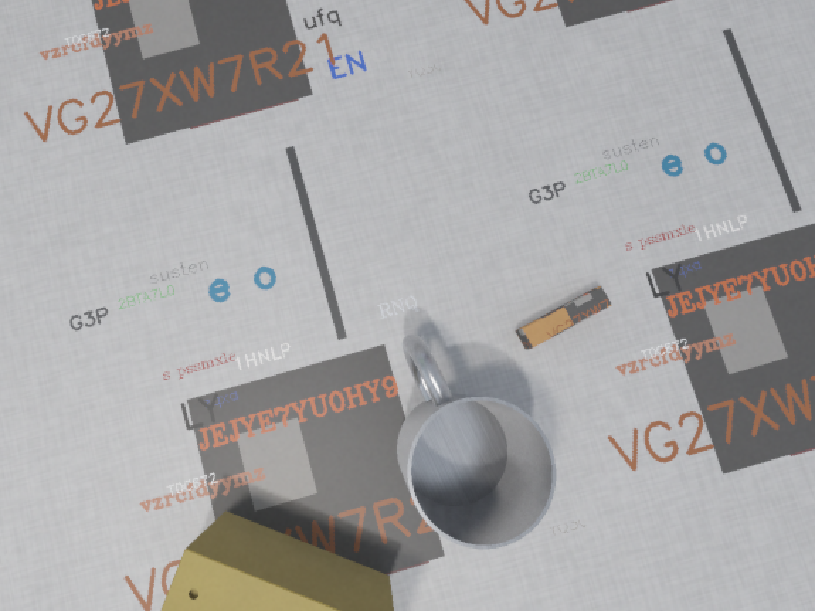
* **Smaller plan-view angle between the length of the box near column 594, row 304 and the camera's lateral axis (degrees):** 28
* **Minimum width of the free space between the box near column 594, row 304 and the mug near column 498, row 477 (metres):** 0.043
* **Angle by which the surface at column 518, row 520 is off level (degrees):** 90
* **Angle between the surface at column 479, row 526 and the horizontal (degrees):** 90
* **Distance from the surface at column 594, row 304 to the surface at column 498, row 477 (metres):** 0.122
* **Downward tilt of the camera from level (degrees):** 81
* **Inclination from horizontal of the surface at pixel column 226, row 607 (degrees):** 0
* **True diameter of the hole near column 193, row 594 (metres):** 0.005
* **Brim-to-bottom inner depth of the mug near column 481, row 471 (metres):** 0.083
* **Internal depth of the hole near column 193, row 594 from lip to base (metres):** 0.004
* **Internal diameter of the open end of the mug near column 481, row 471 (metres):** 0.067
